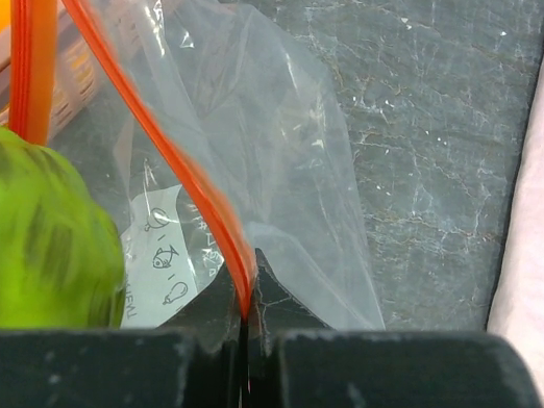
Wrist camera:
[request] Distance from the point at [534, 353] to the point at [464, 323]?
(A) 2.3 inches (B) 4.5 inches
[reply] A
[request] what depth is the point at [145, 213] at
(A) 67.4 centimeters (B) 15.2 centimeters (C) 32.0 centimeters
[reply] C
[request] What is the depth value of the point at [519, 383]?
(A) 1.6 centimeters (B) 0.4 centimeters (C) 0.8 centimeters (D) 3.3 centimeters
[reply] D
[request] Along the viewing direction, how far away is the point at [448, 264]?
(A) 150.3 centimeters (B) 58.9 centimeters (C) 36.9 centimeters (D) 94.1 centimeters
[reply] C
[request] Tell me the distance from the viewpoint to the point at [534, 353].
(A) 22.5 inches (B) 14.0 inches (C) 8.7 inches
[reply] B
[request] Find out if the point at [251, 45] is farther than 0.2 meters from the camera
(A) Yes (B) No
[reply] A
